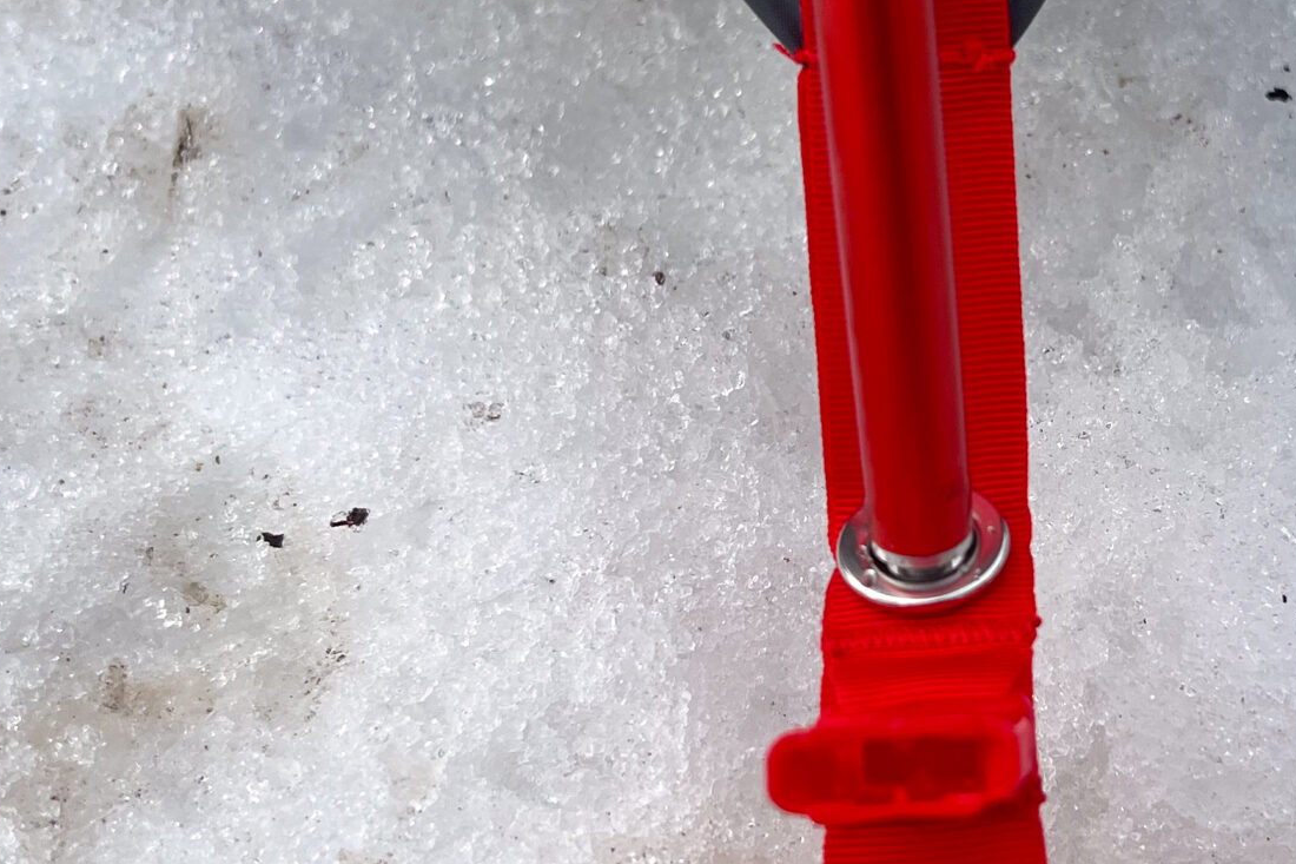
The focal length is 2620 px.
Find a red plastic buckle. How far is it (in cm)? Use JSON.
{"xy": [900, 767], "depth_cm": 24.6}
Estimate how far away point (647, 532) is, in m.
0.31
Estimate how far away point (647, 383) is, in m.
0.32
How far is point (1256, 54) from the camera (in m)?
0.33
